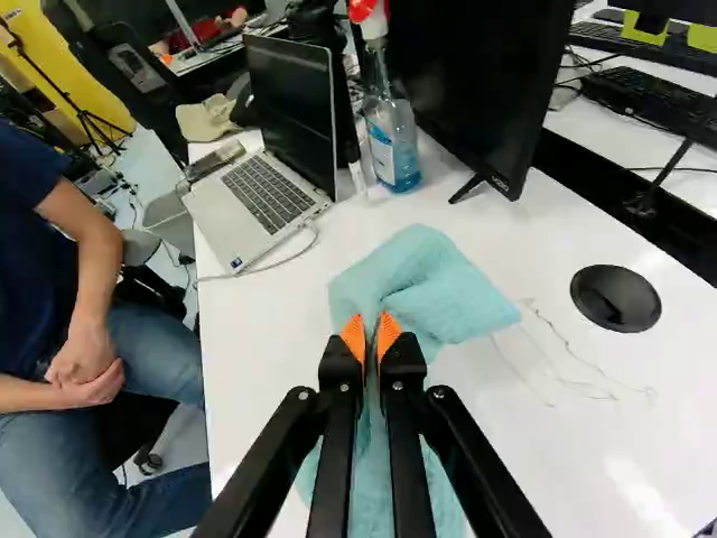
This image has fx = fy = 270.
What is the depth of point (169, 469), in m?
1.032
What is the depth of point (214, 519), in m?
0.078
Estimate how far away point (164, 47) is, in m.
1.633
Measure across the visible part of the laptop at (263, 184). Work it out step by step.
Physical size ≈ 36.0 cm
Opposite edges: (230, 272), (317, 46)
Size in pixels = √((317 − 230)² + (272 − 46)²) = 242 px
